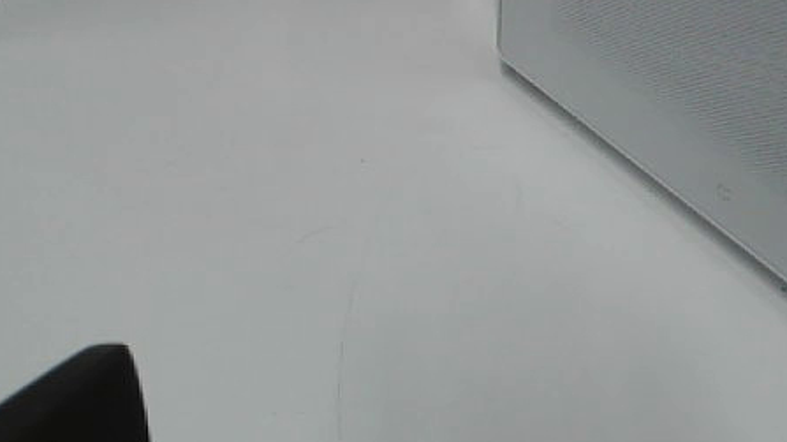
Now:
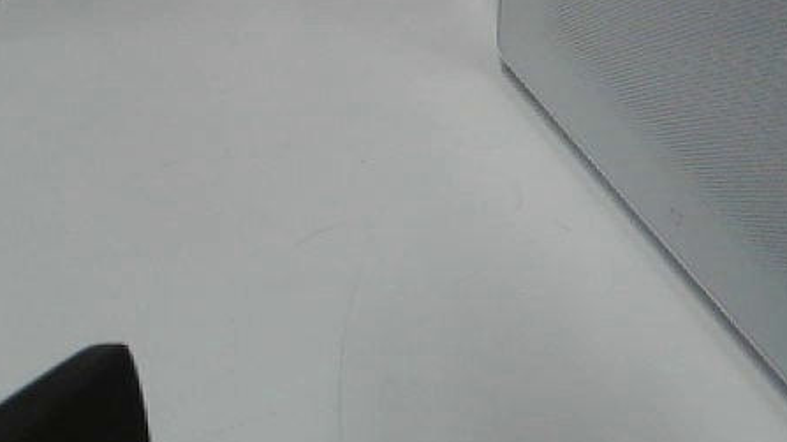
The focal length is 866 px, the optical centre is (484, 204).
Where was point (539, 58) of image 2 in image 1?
[539, 59]
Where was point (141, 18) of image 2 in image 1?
[141, 18]
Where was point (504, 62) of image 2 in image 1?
[506, 63]
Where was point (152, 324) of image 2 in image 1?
[153, 324]
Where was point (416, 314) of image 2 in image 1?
[416, 313]
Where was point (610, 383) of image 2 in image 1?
[610, 382]
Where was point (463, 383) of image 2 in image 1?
[464, 382]
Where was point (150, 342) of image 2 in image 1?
[151, 342]
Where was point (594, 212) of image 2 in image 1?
[594, 212]
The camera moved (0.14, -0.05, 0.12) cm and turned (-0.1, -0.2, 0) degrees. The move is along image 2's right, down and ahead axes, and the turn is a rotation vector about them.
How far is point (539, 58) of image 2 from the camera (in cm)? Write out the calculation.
Match in image 1: (539, 59)
Lens distortion: small
Corrected for the turn = (539, 59) rotated by (0.1, 0.2, 0) degrees = (542, 57)
Disparity in x = 542 - 539 = 3 px, too small to triangulate
Depth ≈ 51.6 cm
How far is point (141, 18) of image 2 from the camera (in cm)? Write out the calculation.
Match in image 1: (141, 18)
Lens distortion: small
Corrected for the turn = (141, 18) rotated by (0.1, 0.2, 0) degrees = (144, 17)
Disparity in x = 144 - 141 = 3 px, too small to triangulate
Depth ≈ 59.9 cm
